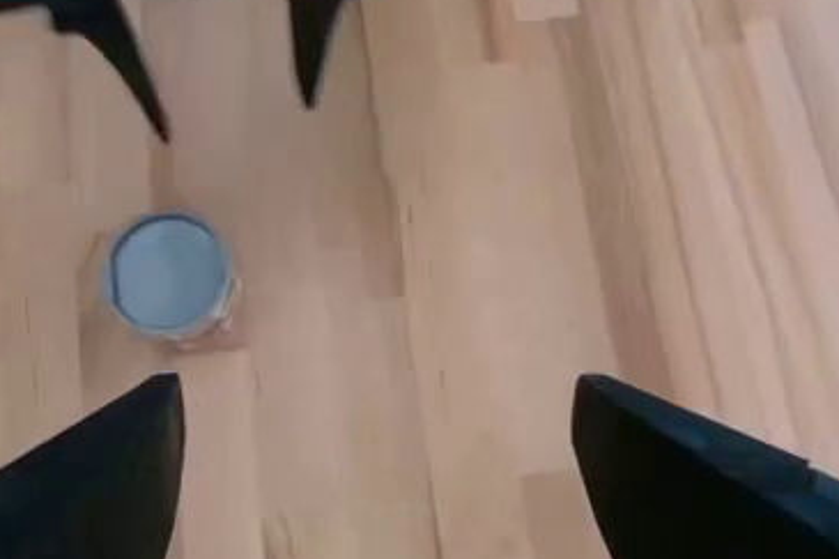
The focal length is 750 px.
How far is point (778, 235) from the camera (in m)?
0.429
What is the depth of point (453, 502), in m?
0.397
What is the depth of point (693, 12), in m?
0.465
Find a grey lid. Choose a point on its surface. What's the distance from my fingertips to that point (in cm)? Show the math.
Where the fingertips would meet: at (389, 404), depth ≈ 10.9 cm
Grey lid: at (168, 277), depth ≈ 37.2 cm
Forward = object depth - fingertip depth = 37.2 - 10.9 = 26.3 cm
Right of the fingertips ≈ -8.4 cm
Down from the fingertips ≈ -1.8 cm
Total distance = √(forward² + right² + down²) = √(26.3² + (-8.4)² + (-1.8)²) = 27.7 cm
